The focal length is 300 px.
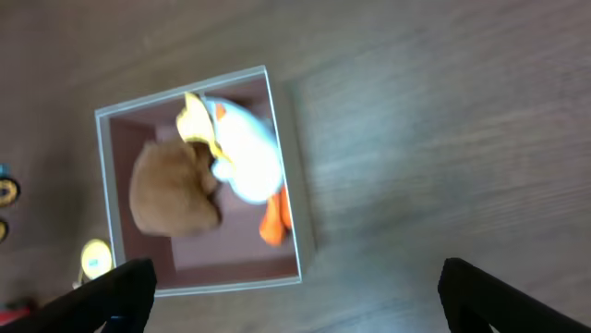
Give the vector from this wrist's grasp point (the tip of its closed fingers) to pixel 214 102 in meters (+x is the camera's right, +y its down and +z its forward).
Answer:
(-0.080, -0.099, 0.212)

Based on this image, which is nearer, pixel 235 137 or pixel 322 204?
pixel 235 137

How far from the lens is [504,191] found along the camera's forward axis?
0.999 feet

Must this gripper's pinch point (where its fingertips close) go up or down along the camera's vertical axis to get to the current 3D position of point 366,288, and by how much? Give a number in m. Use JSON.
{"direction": "down", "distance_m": 0.102}

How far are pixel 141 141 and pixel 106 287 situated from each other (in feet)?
1.071

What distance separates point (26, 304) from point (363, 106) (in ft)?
1.810

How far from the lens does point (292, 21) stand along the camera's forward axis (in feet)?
1.188

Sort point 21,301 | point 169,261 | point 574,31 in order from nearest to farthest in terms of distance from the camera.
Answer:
point 574,31, point 169,261, point 21,301

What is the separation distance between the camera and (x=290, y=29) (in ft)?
1.189

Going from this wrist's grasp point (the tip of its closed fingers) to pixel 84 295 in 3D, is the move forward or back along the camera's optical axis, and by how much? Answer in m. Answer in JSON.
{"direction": "back", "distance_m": 0.026}

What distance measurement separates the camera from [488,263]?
12.03 inches

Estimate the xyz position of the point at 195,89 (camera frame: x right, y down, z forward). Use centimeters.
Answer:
(-9.7, -7.5, 29.7)

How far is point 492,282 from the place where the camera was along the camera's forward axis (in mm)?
71

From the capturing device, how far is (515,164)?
0.995 ft

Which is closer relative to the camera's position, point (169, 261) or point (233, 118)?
point (233, 118)

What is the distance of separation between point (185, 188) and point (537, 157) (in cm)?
36.5

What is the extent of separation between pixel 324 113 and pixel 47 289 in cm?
46.6

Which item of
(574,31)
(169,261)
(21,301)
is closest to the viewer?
(574,31)

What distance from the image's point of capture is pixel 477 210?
0.310 meters

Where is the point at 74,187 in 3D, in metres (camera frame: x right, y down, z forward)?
(-0.313, 0.032, 0.426)

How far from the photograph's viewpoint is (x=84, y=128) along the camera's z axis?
426 mm

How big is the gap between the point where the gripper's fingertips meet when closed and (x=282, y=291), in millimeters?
283

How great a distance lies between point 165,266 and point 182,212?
0.314 feet

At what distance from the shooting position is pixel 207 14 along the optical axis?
0.388 m

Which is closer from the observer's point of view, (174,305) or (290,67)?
(290,67)

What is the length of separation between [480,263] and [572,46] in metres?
0.235

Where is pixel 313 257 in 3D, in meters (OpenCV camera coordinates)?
(0.024, 0.105, 0.343)
